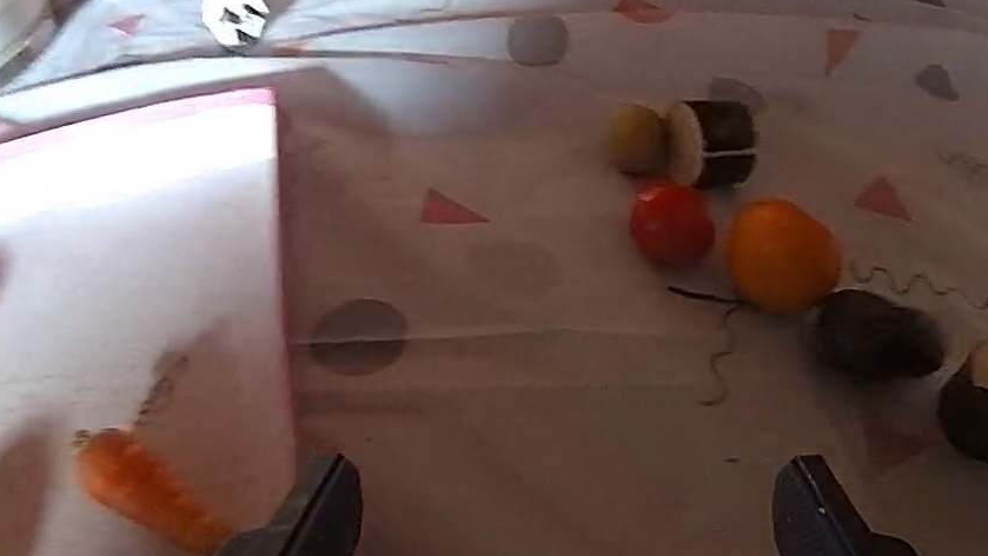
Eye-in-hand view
1. A lid slides in horizontally and hides the carrot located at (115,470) only after hiding the orange fruit located at (783,258). From which side of the image does it enter: right or left? Format: JSON
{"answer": "right"}
2. If someone named the wrong side of the orange fruit located at (783,258) for the carrot from the camera's view, which side would the error say: left or right? Format: JSON
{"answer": "right"}
3. If you rotated this photo by 180 degrees, would the orange fruit located at (783,258) be the higher of the two, compared with the carrot? Format: JSON
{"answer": "no"}
4. A scanner reads this picture one horizontal line at a time, beginning with the top line. Which of the carrot or the orange fruit located at (783,258) does it reach first? Format: JSON
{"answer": "the orange fruit"}
